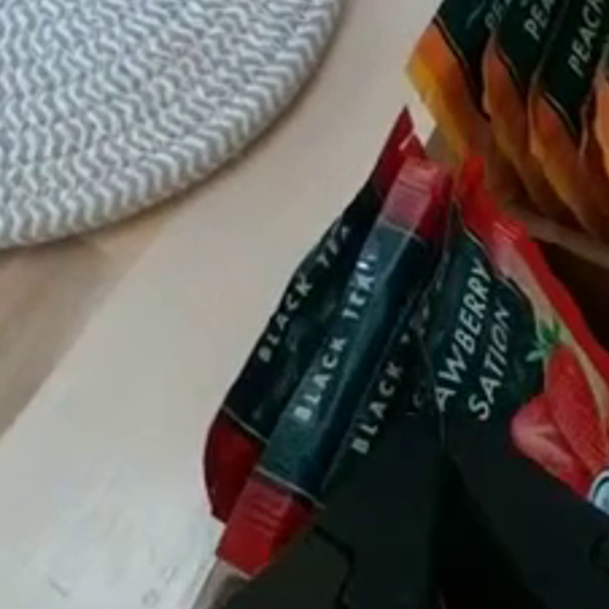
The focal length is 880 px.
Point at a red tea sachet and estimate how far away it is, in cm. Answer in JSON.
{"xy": [281, 359], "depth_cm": 11.9}
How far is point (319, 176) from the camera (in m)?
0.210
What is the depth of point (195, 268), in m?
0.200
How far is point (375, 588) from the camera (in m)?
0.064
